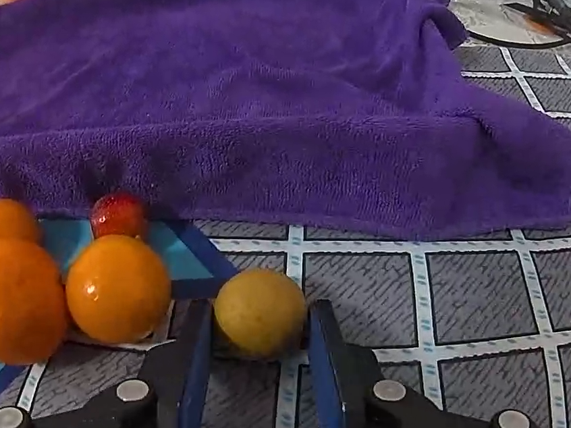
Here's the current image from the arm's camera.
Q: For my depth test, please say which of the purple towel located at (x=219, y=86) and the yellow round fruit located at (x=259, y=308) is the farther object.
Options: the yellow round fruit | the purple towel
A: the purple towel
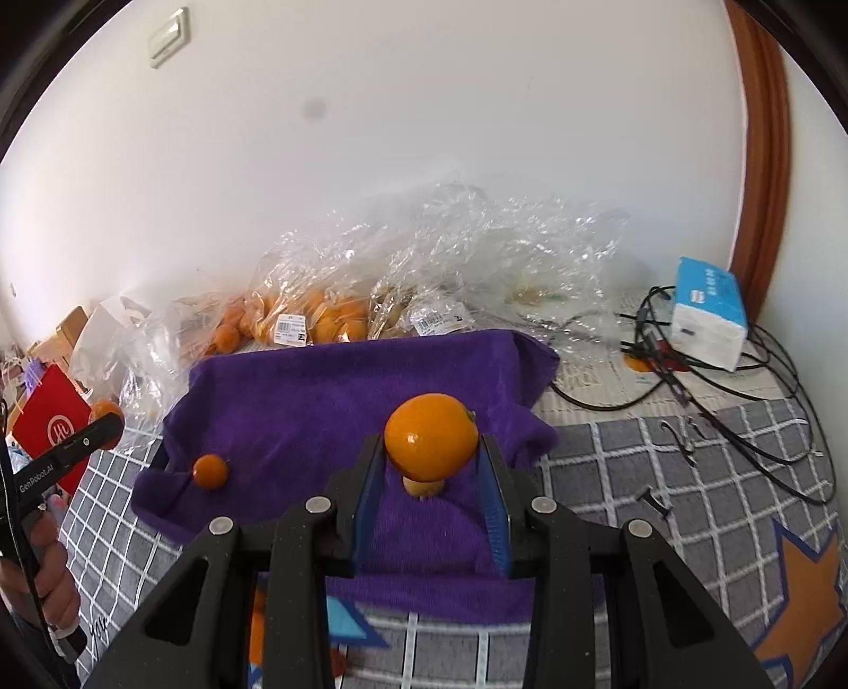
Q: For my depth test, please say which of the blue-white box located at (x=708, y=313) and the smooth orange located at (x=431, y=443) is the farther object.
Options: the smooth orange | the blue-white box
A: the blue-white box
